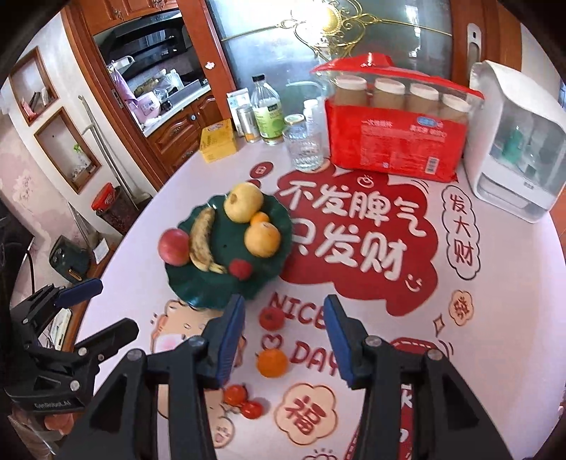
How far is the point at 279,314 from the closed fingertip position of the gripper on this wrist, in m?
0.15

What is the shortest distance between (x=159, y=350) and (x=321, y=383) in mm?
268

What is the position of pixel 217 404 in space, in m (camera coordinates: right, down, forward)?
(-0.094, 0.228, 0.233)

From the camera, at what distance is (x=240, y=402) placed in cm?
22.0

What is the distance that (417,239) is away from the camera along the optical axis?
1.025ft

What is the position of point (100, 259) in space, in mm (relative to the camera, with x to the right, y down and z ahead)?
(-1193, 103, 1031)

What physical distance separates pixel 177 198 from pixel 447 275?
61.1 cm

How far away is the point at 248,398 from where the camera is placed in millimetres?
235

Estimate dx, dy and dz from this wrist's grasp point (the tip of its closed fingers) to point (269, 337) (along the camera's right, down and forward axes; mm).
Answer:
(-22, 94, 152)

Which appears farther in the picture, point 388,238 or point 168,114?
point 168,114

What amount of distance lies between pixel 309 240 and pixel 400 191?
213 millimetres

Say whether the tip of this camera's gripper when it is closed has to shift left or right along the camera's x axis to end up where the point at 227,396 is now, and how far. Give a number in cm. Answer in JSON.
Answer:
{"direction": "left", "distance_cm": 7.4}

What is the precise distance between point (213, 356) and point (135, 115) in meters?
1.49

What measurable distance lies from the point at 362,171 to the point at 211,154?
405 mm

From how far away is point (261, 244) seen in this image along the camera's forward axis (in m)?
0.32

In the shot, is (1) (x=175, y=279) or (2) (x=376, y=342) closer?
(2) (x=376, y=342)

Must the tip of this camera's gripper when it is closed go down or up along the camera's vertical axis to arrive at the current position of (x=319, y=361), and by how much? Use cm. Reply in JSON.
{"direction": "down", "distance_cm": 11.7}

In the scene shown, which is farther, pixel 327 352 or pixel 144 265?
pixel 144 265

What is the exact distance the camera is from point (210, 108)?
4.656 feet

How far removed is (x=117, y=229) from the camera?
45.79 inches

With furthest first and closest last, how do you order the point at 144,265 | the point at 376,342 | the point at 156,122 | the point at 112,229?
the point at 112,229, the point at 156,122, the point at 144,265, the point at 376,342

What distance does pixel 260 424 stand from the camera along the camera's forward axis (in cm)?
21.2

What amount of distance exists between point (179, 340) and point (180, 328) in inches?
0.83

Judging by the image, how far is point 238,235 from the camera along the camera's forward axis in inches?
15.04

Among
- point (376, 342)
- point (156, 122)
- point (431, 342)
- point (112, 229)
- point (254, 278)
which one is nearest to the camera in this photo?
point (376, 342)

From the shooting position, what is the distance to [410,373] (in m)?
0.06

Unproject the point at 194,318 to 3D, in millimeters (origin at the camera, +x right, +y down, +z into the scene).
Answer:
(-147, 122, 317)
